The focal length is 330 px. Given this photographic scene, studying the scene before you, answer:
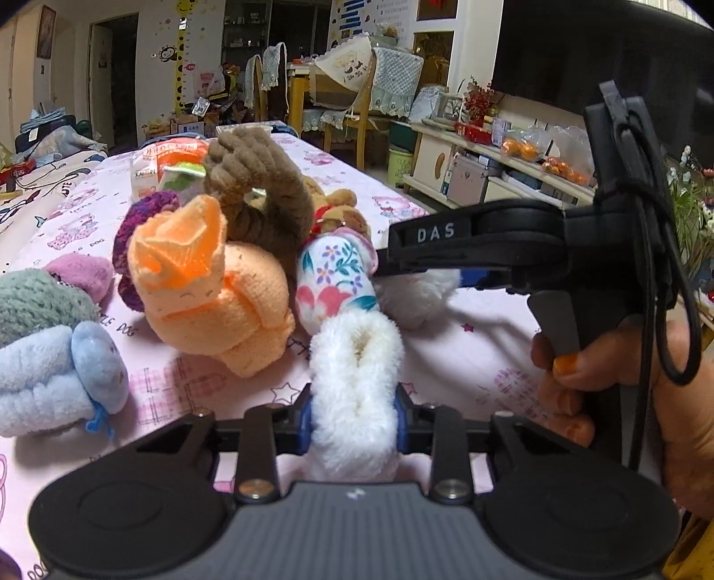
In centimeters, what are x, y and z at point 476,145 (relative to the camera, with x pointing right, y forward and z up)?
(52.3, 124.7, 73.0)

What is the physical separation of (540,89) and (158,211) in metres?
1.637

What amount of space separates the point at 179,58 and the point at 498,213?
13.749ft

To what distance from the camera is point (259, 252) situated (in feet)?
0.530

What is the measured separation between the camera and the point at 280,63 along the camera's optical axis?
5.228 feet

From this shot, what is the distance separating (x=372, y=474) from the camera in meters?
0.106

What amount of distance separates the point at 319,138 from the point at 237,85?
202.5 centimetres

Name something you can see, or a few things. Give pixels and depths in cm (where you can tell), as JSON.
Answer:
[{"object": "floral pouch", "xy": [335, 277], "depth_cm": 17.0}, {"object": "brown ribbed band", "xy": [263, 196]}, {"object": "orange towel toy", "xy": [210, 295], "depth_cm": 12.2}, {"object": "white fluffy ring", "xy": [355, 357]}, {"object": "light blue plush", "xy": [58, 379]}]

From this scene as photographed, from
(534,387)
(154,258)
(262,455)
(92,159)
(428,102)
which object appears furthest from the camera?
(428,102)

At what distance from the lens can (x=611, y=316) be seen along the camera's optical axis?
11.9cm

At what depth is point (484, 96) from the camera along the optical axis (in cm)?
133.8

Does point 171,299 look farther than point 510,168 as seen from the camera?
No

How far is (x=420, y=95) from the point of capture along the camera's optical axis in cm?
166.0

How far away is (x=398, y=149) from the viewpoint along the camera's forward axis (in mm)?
1778

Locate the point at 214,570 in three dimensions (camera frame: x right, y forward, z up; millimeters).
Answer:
(-22, 37, -40)

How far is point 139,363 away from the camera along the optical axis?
0.569ft

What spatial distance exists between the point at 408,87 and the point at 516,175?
0.937 metres

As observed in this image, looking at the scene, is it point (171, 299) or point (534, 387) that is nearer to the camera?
point (171, 299)
